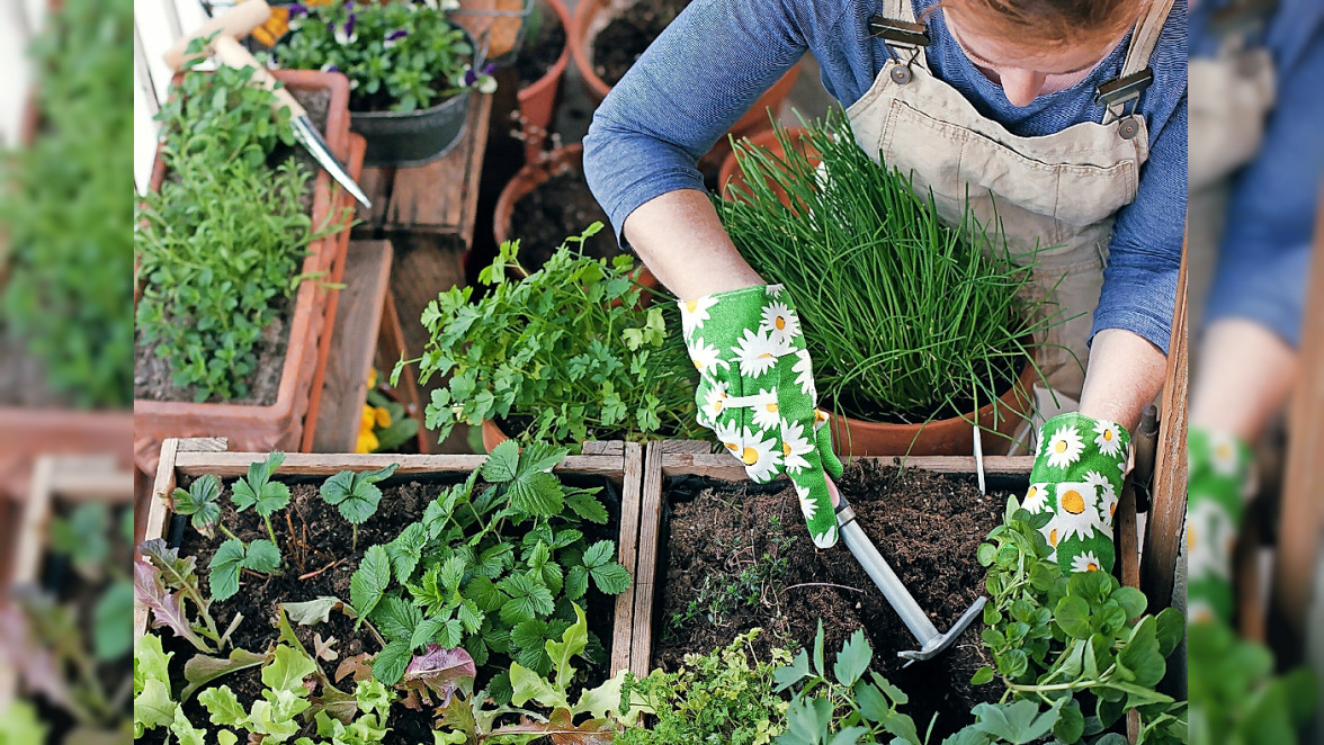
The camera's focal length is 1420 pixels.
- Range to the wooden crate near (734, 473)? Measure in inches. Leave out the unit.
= 45.0
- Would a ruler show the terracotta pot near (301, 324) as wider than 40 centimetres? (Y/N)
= N.
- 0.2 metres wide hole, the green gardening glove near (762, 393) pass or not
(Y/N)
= Y.
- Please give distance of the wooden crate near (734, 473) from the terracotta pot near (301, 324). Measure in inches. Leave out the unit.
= 18.8
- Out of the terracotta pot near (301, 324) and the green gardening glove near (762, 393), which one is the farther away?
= terracotta pot
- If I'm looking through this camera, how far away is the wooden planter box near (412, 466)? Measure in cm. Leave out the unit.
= 116.3
